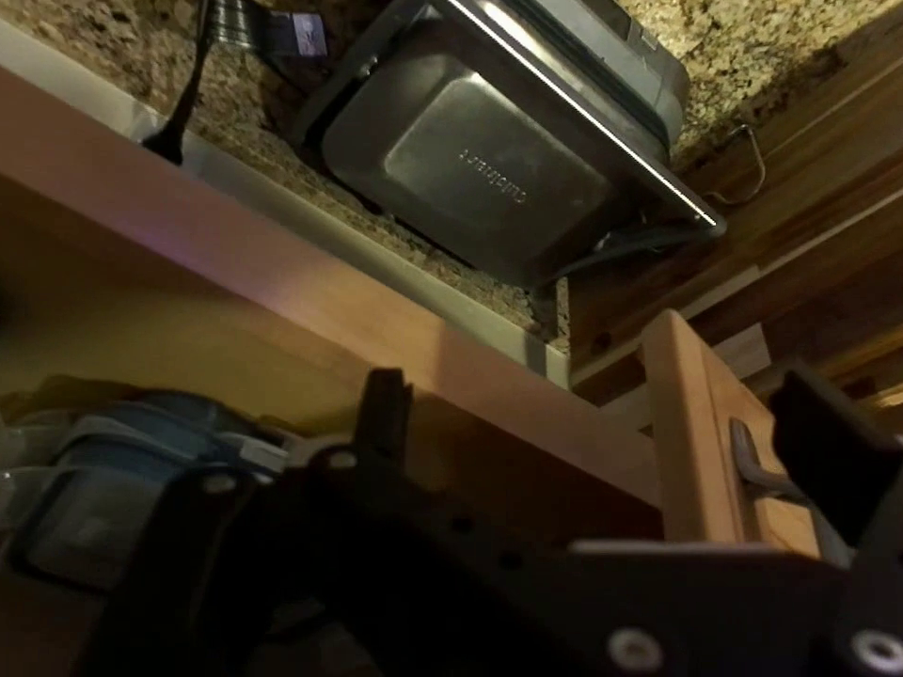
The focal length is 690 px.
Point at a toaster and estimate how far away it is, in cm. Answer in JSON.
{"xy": [492, 116], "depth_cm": 59.0}
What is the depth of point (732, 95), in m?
0.727
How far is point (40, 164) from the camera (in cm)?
22.8
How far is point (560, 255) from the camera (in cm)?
70.9
